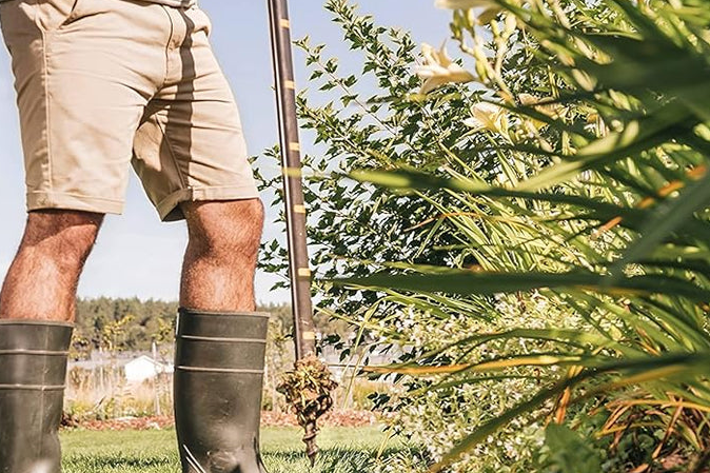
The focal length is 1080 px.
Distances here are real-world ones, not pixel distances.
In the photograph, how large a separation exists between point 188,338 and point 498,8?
57.8 inches

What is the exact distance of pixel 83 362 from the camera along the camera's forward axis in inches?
968

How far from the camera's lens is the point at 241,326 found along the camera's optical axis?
2752 mm

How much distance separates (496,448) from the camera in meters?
2.25

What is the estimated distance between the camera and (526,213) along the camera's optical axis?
6.52ft

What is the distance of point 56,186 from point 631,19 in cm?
147

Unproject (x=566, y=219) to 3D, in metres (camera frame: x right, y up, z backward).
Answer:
(0.29, 0.02, -1.58)

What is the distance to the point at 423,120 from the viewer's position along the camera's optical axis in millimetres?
4532

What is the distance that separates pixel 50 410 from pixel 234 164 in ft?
2.76

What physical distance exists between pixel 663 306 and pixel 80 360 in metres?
25.2

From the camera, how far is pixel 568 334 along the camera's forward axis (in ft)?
6.08

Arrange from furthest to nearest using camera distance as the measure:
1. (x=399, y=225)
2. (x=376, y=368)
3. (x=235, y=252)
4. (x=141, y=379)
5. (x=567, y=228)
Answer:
(x=141, y=379) > (x=399, y=225) > (x=235, y=252) > (x=567, y=228) > (x=376, y=368)

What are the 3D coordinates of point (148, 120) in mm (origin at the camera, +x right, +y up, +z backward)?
(-559, 314, -2888)

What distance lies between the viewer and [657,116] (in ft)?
3.93

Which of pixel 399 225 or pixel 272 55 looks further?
pixel 399 225

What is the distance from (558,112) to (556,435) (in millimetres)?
639

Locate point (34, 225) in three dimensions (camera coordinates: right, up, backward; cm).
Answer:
(-75, 3, -245)

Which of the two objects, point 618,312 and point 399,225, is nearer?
point 618,312

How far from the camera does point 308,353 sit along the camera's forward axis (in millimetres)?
2893

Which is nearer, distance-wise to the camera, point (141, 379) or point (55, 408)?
point (55, 408)

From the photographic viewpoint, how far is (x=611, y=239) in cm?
224

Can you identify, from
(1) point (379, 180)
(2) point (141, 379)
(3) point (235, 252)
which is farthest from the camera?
(2) point (141, 379)

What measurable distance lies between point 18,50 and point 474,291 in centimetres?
172
